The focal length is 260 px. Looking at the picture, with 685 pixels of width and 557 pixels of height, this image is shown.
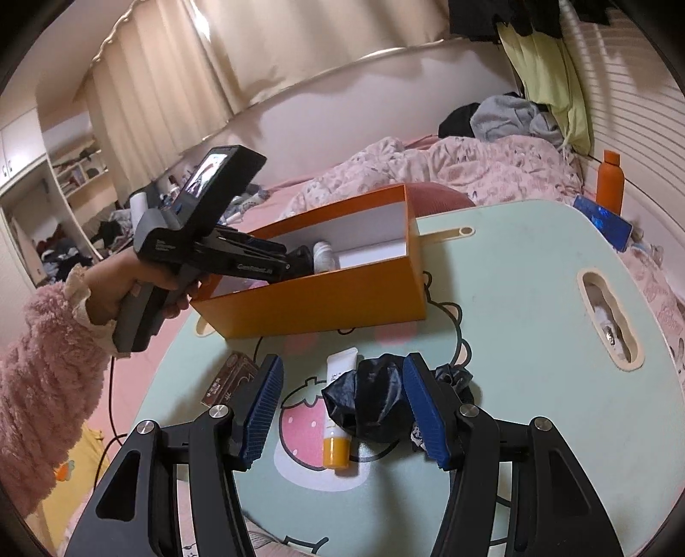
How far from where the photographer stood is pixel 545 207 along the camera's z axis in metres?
0.242

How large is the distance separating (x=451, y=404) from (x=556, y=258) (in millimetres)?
210

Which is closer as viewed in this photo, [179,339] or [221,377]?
[221,377]

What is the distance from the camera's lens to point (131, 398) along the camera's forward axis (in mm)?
495

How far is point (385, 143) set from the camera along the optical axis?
1.060 m

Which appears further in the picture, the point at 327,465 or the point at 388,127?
the point at 388,127

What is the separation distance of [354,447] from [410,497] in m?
0.052

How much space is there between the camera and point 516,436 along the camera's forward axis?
2.40 inches

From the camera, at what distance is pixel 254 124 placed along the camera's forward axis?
4.130ft

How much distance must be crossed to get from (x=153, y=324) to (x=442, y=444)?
0.229m

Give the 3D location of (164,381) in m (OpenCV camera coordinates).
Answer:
(-0.244, 0.124, 0.282)

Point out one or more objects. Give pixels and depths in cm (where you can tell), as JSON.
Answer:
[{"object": "floral pink quilt", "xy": [470, 166], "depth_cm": 71.1}, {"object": "blue packet", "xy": [604, 220]}, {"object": "small brown carton", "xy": [231, 376], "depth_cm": 18.8}, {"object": "orange cap", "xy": [336, 453], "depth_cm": 13.8}, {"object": "mint-green worktop", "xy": [513, 300], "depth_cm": 18.3}, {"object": "bed", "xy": [273, 201], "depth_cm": 136.2}]

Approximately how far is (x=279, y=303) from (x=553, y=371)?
8.74 inches

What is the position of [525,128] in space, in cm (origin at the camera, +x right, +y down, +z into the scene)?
(70.1, -62.4, 68.7)

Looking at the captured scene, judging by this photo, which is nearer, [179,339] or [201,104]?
[179,339]

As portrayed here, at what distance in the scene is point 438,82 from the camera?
924 mm

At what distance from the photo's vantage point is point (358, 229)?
0.298m

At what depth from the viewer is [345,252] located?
314mm
